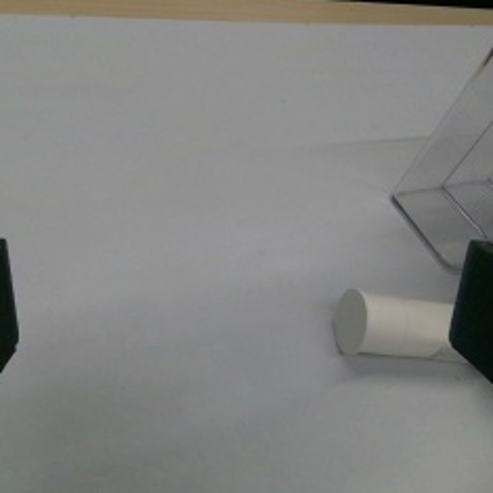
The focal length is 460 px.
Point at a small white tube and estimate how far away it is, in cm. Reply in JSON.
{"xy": [384, 326], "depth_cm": 17.5}
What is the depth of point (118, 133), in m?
0.253
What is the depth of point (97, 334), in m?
0.173
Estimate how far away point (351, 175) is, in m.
0.272
